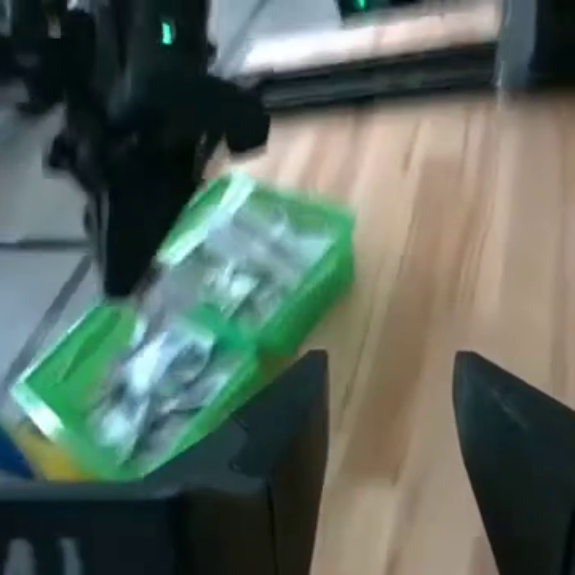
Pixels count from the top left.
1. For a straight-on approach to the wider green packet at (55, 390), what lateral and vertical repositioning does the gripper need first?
Centering the claw on the wider green packet at (55, 390) means moving it 224 millimeters to the left and 137 millimeters down.
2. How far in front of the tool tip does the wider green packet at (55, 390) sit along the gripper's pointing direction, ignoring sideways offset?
The forward offset of the wider green packet at (55, 390) from the gripper's fingertips along the gripper's axis is 226 millimeters.
